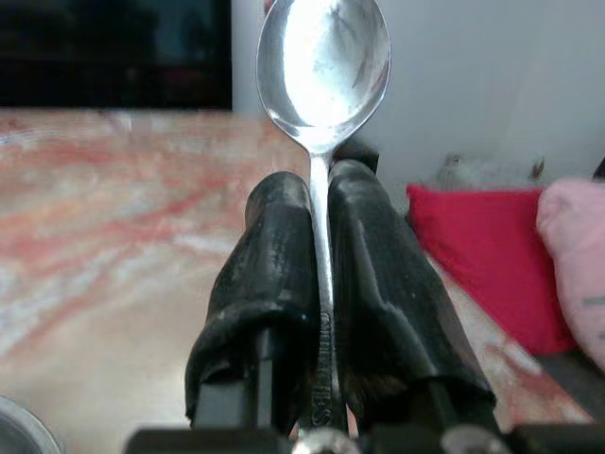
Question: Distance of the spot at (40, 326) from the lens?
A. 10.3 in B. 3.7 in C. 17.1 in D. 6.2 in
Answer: A

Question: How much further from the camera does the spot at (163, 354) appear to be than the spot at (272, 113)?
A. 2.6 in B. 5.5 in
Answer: B

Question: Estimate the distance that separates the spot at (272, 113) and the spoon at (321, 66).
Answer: 0.8 in

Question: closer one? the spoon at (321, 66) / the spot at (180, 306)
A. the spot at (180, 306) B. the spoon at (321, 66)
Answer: B

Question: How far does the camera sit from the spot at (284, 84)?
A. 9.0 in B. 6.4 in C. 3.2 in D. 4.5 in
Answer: D

